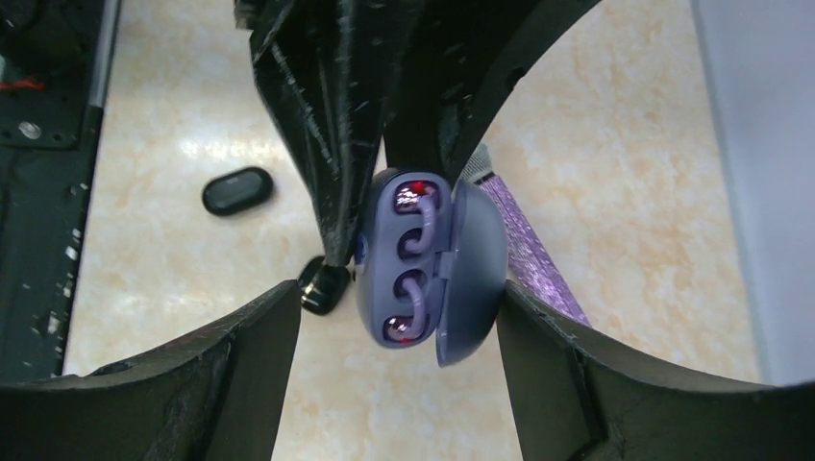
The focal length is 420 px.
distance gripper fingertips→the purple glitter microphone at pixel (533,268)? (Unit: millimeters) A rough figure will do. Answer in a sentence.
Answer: The purple glitter microphone at pixel (533,268) is located 286 millimeters from the end effector's fingertips.
